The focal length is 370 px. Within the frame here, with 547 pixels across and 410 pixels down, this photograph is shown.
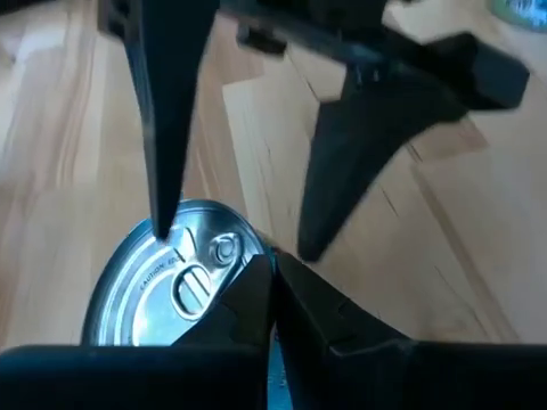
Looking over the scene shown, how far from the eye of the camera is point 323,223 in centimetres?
14.6

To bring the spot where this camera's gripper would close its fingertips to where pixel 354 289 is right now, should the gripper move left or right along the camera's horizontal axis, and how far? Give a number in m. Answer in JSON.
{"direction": "right", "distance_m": 0.036}

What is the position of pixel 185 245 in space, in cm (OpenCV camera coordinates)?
(-3.3, 1.5, 13.4)

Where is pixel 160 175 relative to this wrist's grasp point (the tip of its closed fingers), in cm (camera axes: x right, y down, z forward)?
(-3.6, -2.9, 0.3)

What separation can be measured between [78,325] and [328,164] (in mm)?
142

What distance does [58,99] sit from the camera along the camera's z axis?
27.4cm

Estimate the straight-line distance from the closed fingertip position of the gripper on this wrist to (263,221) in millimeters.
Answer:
86

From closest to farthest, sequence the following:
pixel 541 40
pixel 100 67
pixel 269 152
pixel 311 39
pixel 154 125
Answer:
1. pixel 154 125
2. pixel 311 39
3. pixel 269 152
4. pixel 541 40
5. pixel 100 67

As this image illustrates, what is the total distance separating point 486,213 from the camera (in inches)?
7.26

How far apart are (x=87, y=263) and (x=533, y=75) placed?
0.278 meters

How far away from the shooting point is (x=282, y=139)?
22.6 centimetres

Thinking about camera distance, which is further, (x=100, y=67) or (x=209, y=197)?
(x=100, y=67)

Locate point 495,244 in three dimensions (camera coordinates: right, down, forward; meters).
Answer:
(0.100, 0.018, 0.175)

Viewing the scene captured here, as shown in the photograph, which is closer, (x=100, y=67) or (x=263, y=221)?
(x=263, y=221)

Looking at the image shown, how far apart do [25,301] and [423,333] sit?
0.194 metres

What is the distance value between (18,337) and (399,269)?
0.617ft

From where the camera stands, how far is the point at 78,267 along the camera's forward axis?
7.50 inches

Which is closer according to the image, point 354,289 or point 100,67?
point 354,289

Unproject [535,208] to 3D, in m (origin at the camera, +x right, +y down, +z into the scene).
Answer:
(0.122, 0.002, 0.183)

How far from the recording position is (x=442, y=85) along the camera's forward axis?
0.435 feet

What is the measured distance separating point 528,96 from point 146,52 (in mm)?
218

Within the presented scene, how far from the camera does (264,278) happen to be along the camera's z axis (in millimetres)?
86

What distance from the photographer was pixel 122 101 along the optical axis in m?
0.263

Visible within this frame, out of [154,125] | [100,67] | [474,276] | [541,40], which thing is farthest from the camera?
[100,67]

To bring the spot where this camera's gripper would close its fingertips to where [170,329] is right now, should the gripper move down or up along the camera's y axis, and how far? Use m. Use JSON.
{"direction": "down", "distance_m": 0.023}

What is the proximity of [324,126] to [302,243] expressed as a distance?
5.2cm

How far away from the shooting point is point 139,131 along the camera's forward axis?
9.60 inches
